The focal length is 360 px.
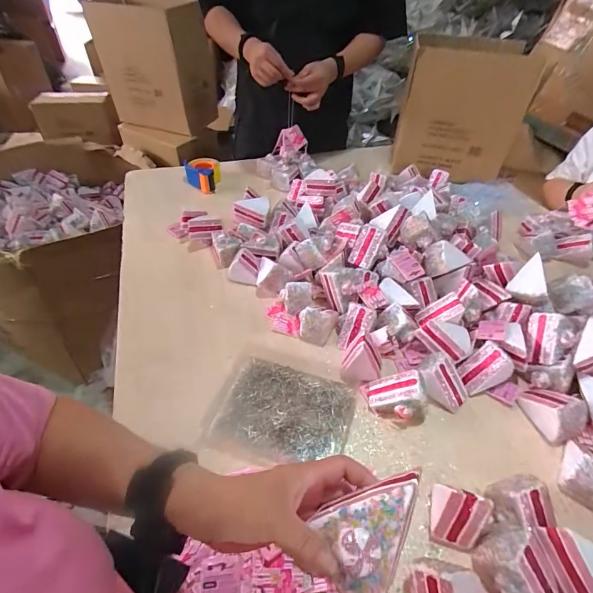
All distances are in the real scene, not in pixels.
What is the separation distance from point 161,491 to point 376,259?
0.611 metres

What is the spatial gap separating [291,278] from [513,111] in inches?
39.98

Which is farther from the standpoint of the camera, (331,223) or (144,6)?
(144,6)

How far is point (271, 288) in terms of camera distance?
0.788 meters

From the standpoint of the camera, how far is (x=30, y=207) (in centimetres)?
140.6

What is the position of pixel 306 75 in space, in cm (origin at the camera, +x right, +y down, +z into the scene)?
(2.8, -63.1, 103.3)

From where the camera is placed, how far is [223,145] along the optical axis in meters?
1.644

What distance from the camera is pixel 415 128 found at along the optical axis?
1248mm

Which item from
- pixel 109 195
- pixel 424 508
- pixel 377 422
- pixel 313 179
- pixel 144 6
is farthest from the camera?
pixel 109 195

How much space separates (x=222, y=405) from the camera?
604mm

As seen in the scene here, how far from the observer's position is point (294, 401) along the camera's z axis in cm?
61.3

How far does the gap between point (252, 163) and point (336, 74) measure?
0.372 metres

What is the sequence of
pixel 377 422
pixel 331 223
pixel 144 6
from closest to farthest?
pixel 377 422
pixel 331 223
pixel 144 6

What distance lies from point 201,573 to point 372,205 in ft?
2.483

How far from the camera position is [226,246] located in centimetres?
85.2

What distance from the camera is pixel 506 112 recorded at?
3.958 feet

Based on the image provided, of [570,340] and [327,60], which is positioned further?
[327,60]

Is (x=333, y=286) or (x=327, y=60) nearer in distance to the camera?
(x=333, y=286)

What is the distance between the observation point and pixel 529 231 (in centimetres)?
97.9

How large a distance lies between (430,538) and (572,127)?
2.419m

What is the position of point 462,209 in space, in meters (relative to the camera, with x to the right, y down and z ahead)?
(0.429, -0.224, 0.937)

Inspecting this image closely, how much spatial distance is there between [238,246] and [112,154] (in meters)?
1.238

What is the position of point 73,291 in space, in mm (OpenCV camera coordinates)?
(-718, -17, 1166)
